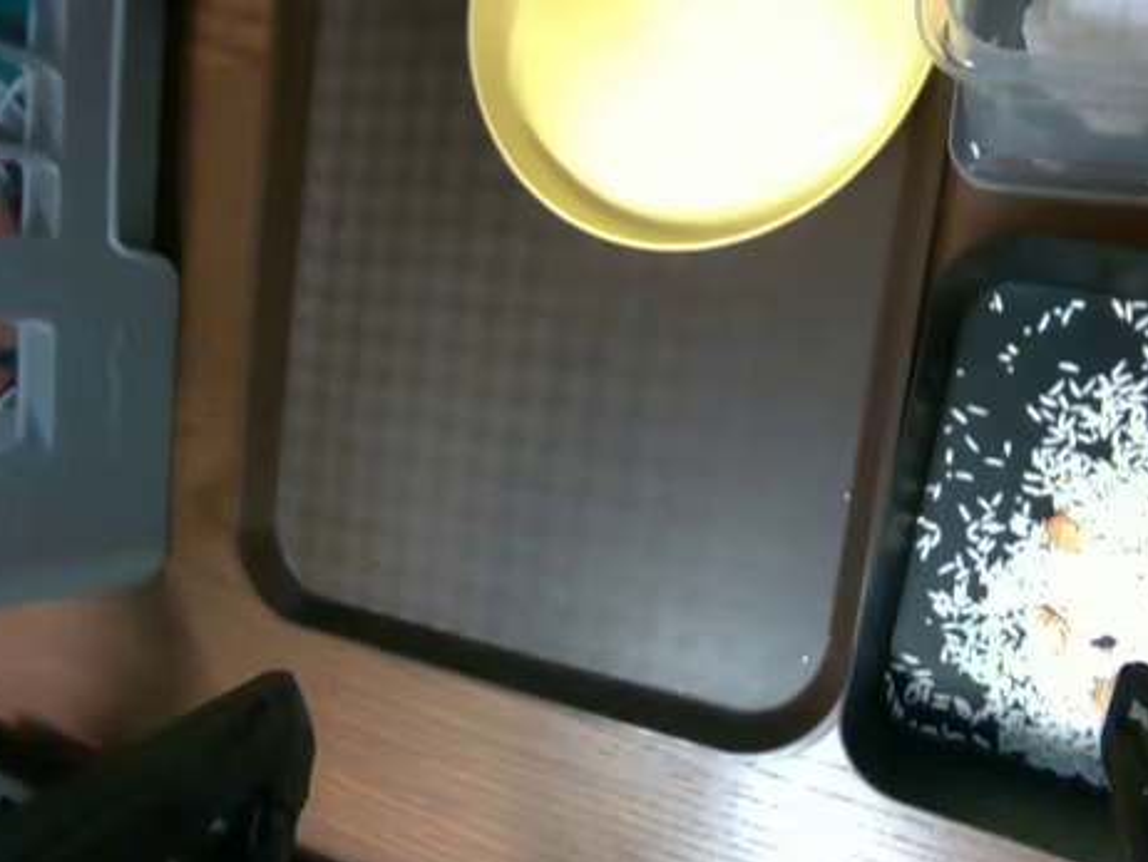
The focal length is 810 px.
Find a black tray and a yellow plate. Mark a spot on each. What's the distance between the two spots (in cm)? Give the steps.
Black tray: pixel (977, 786), depth ≈ 28.3 cm
Yellow plate: pixel (689, 113), depth ≈ 31.1 cm
Difference across the image ≈ 26.9 cm
Depth difference = 31.1 - 28.3 = 2.8 cm
Distance = √(difference across the image² + depth difference²) = √(26.9² + 2.8²) = 27.0 cm
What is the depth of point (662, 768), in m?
0.329
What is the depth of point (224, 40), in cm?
38.8
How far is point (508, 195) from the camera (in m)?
0.340
